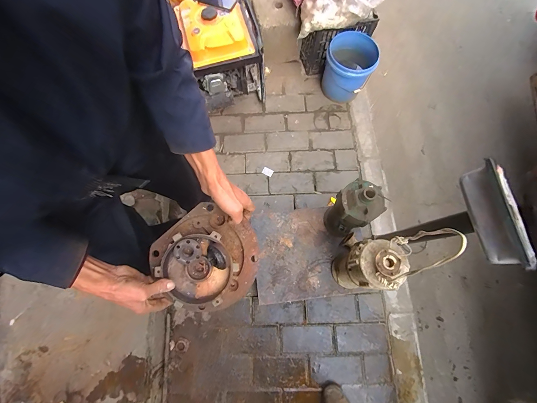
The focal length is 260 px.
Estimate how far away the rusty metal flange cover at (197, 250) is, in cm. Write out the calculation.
Edges: (205, 201), (205, 312)
True span ~ 23.5 cm
Apparent span = 312 - 201 = 111 px
Depth = focal length * true span / apparent span = 260 * 23.5 / 111 = 55.0 cm
